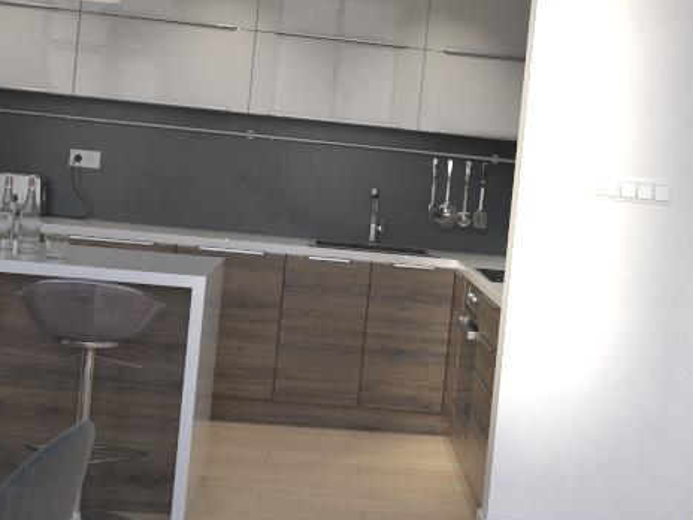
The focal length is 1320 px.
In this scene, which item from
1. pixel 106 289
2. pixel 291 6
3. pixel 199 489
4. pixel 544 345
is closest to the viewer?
pixel 106 289

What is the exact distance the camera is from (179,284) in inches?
176

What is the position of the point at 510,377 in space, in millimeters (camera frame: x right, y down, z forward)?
(557, 400, 4507)

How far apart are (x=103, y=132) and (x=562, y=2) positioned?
10.1 feet

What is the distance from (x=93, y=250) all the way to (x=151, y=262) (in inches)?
14.9

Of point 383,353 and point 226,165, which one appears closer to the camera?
point 383,353

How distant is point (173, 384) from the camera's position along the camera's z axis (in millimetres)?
4694

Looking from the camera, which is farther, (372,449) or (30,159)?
(30,159)

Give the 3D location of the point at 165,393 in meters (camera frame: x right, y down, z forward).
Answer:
(-0.62, 0.46, 4.70)

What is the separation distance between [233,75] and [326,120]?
49cm

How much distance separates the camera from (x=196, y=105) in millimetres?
6484

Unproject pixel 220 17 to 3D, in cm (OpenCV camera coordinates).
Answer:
(-60, -117, 645)

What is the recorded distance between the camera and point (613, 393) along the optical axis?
4518mm

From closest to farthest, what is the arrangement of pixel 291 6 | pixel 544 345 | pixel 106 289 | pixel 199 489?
pixel 106 289, pixel 544 345, pixel 199 489, pixel 291 6

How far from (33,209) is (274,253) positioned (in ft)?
5.42

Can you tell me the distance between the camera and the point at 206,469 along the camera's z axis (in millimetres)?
5398

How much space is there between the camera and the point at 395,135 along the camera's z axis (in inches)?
269

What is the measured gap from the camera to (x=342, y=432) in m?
6.30

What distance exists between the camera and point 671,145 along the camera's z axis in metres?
4.45

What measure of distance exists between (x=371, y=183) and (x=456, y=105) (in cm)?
65

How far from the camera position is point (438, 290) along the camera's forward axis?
20.6 ft

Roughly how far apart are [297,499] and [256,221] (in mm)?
2135

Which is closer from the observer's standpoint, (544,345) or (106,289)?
(106,289)
